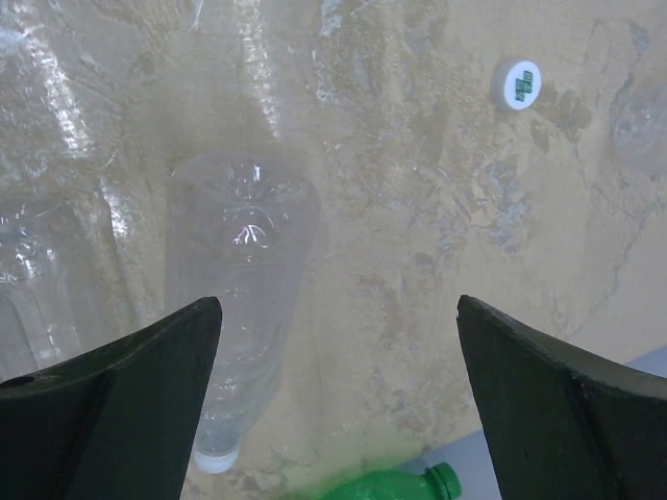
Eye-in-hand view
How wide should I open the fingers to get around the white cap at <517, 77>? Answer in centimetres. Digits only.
3.1
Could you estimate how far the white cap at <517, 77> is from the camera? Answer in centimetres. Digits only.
25.0
